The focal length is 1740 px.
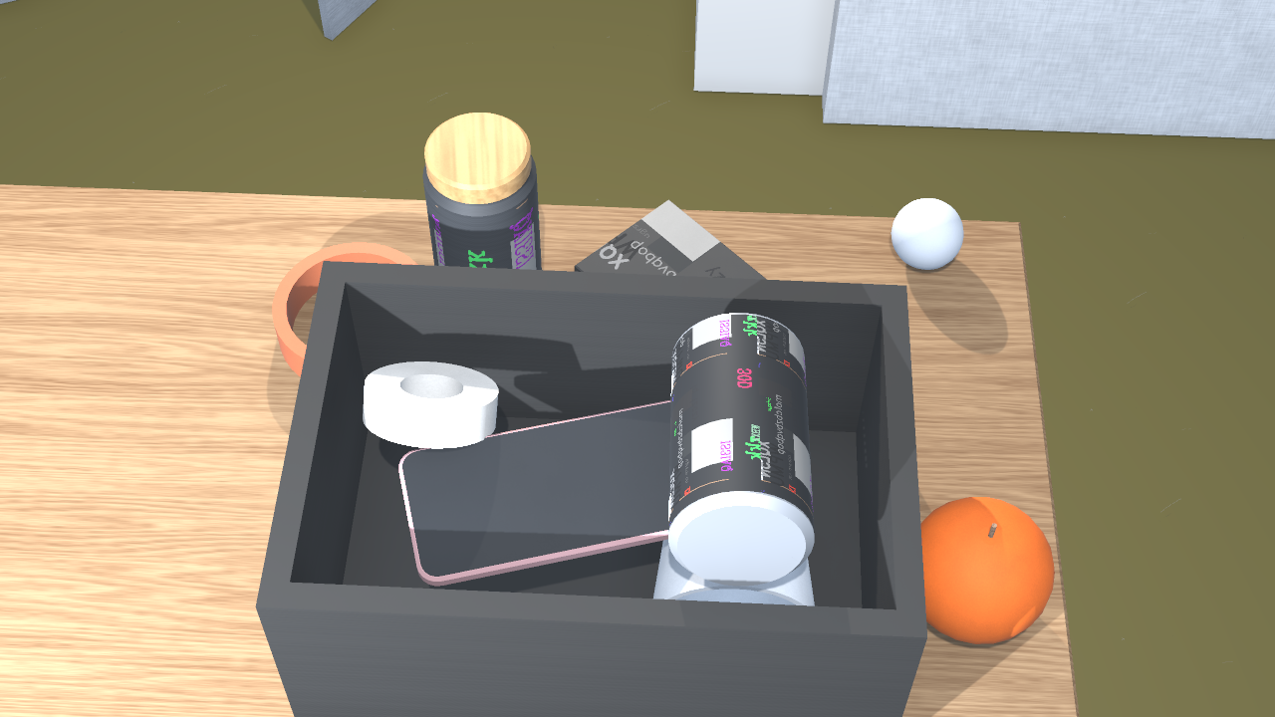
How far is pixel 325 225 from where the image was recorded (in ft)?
3.494

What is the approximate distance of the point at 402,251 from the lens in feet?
3.457

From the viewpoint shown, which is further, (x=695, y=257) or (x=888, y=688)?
(x=695, y=257)

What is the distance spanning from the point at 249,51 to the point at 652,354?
170.5cm

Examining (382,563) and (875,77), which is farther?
(875,77)

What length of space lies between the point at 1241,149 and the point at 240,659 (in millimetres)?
1867

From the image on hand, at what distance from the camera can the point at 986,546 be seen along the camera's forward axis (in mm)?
858

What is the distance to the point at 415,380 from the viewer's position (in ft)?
2.897

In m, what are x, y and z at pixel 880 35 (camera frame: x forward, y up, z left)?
(2.264, 0.421, -0.316)

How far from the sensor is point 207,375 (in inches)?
39.28

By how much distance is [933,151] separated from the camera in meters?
2.375

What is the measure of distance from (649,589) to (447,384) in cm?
15.3

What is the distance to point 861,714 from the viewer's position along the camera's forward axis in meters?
0.839

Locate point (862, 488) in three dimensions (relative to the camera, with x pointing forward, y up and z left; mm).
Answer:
(934, -70, -121)

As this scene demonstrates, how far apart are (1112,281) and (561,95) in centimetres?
79.1

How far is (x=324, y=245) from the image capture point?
1.056 m

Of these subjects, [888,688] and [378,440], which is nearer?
[888,688]
